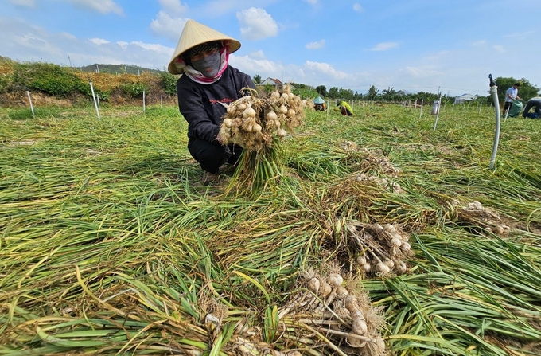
For the dark jacket seen at [209, 101], the width is 1.4 ft.
For the woman farmer seen at [208, 93], the width is 1.5 ft.
Looking at the harvested garlic pile seen at [262, 119] and the dark jacket seen at [209, 101], the one further back is the dark jacket.
The distance from the camera to the woman farmer seen at [208, 93] is 5.9 ft.
